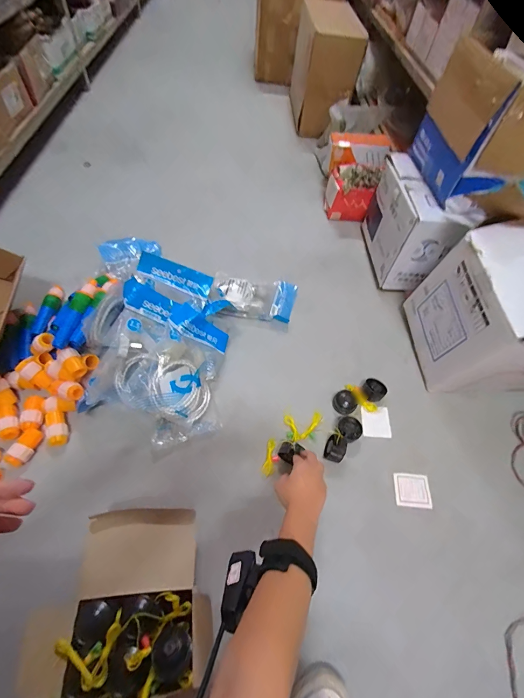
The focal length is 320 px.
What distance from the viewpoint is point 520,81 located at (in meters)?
0.509

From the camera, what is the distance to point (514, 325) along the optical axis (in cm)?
50.4

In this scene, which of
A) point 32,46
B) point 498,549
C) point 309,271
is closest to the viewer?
point 498,549

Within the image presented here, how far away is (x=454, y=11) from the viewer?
74.3cm

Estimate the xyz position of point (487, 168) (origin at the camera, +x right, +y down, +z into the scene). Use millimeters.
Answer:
(441, -351, 617)

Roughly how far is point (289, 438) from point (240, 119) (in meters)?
1.219

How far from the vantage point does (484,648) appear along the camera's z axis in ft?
1.546

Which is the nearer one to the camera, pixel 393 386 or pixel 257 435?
pixel 257 435

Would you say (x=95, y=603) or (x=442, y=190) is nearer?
(x=95, y=603)

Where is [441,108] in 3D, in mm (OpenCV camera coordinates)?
(388, -516, 684)

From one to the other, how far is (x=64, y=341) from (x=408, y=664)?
769mm

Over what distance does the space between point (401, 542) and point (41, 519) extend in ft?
1.969

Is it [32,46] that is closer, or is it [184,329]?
[184,329]

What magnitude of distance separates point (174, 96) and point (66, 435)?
3.649 feet

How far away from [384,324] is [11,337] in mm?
869

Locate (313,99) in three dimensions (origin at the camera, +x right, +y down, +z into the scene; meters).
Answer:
(0.194, -0.931, 1.198)

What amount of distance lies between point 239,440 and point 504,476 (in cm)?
53.9

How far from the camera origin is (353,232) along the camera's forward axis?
101.8 cm

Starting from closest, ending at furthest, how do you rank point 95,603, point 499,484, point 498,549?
point 95,603
point 498,549
point 499,484

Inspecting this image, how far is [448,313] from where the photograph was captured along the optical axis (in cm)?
65.8

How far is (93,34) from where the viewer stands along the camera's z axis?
1.400 m

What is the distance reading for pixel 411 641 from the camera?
468 millimetres

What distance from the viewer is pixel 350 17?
1.063 m
